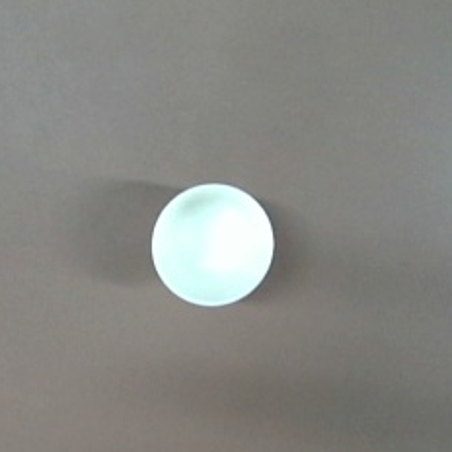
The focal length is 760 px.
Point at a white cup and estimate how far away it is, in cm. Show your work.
Position in the image: (213, 248)
Edge pixels: (152, 244), (273, 244)
Size in the image = 273 - 152 = 121 px
Actual size ≈ 7.8 cm
Depth = focal length × actual size / size in the image = 760 × 7.8 / 121 = 49.0 cm
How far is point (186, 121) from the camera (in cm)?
54.5
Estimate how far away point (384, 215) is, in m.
0.554
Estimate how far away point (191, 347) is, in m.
0.582
